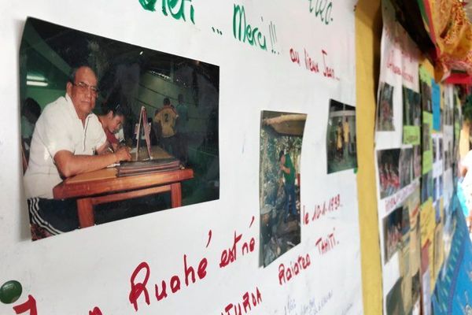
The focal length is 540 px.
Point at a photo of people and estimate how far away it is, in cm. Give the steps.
Position in the image: (105, 127)
Edges: (20, 97), (219, 168)
Apparent size = √((219 - 20)² + (168 - 97)²) = 211 px
Actual size ≈ 13.5 cm
Distance = focal length × actual size / apparent size = 540 × 13.5 / 211 = 34.5 cm
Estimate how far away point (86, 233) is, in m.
0.337
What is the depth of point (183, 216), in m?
0.406
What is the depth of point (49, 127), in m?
0.318
